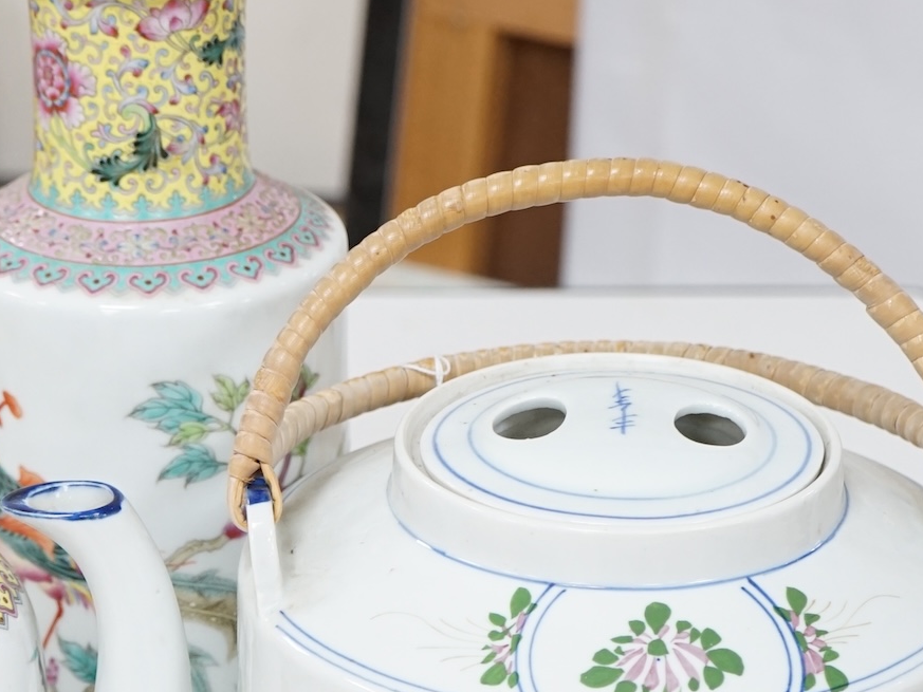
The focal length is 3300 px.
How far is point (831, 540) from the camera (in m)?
0.86
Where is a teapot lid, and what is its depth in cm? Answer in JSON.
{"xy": [617, 471], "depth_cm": 85.7}
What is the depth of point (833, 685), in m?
0.83
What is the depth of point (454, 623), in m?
0.84
